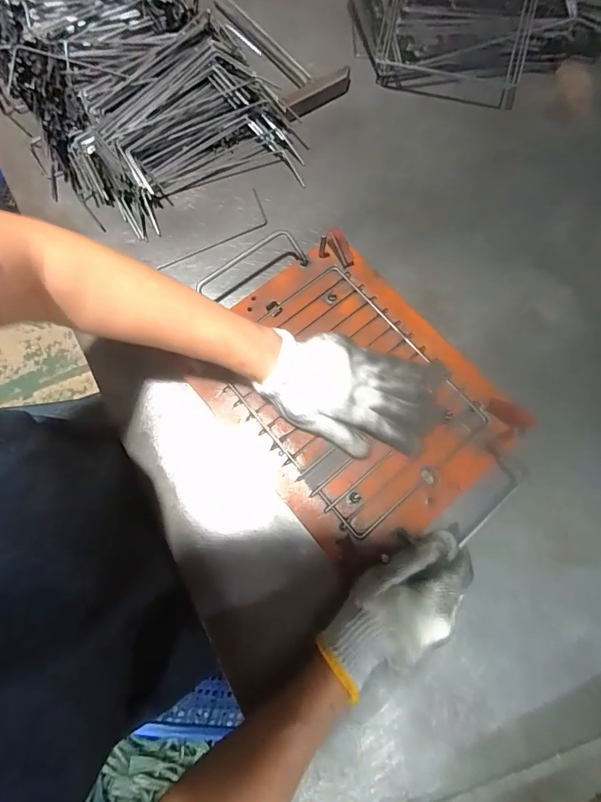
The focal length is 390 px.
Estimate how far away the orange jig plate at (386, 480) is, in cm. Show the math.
Opposite edges: (236, 303), (472, 535)
Physical span: about 35.0 cm
Apparent span = sqrt((472 - 236)^2 + (535 - 303)^2) = 331 px
Distance from the camera = focal length * physical span / apparent span = 390 * 35.0 / 331 = 41.2 cm
